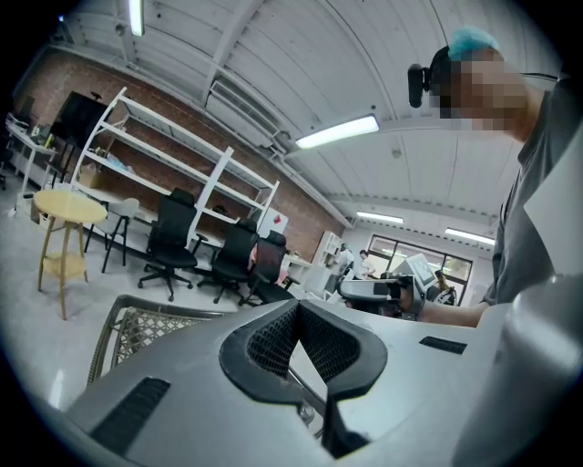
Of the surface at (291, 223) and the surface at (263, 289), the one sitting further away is the surface at (291, 223).
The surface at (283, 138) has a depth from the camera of 2.3 metres.
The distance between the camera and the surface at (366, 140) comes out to 1.6 metres.
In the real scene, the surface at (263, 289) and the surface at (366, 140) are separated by 2.4 metres, point to point.
